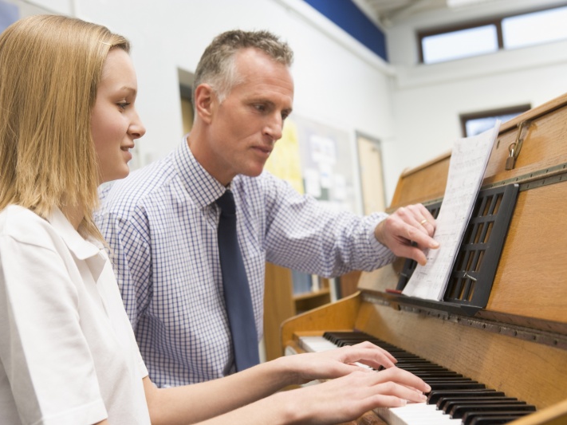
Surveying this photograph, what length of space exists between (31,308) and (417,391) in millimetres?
614

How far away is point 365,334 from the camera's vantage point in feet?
6.32

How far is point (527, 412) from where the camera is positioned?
94cm

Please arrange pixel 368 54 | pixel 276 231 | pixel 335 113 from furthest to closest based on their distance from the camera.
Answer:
pixel 368 54
pixel 335 113
pixel 276 231

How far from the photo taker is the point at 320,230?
208cm

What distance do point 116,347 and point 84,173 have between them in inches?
11.3

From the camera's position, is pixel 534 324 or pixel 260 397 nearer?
pixel 534 324

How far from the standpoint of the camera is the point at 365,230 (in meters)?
1.93

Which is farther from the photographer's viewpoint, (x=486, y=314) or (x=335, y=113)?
(x=335, y=113)

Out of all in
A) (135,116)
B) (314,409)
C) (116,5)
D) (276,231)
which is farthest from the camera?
(116,5)

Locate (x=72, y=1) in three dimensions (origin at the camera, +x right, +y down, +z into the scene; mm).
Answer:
(-898, -901, 2673)

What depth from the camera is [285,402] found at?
3.35 feet

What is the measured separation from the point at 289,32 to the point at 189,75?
1.73 metres

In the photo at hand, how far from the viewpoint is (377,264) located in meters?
1.93

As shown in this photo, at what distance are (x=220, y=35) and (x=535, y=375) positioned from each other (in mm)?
1457

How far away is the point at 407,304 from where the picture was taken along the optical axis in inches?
64.9

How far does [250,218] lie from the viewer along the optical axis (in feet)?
6.71

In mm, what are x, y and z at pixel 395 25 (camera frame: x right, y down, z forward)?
(1443, -2405, 8096)

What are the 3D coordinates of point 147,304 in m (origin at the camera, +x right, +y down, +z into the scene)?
(-0.38, 0.26, 1.75)

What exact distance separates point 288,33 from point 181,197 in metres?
3.54

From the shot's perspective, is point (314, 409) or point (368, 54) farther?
point (368, 54)

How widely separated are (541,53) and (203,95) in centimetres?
637

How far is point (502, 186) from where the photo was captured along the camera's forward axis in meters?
1.34
